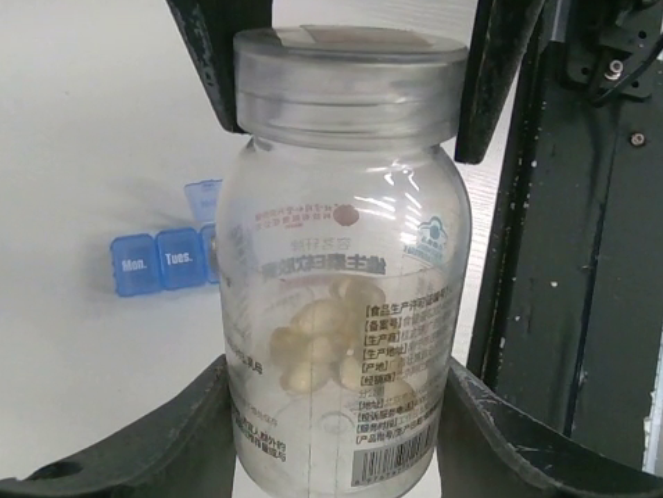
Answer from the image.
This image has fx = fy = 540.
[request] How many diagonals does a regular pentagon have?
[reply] A regular pentagon has five diagonals.
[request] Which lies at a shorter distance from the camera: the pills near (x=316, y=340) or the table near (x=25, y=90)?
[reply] The pills
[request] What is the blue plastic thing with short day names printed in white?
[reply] A weekly pill organizer
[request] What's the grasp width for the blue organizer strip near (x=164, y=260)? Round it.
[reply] 3 centimeters
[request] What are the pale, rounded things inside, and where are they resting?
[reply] The pale capsules are inside the clear bottle.
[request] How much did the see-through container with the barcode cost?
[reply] I can't tell its price from the photo.
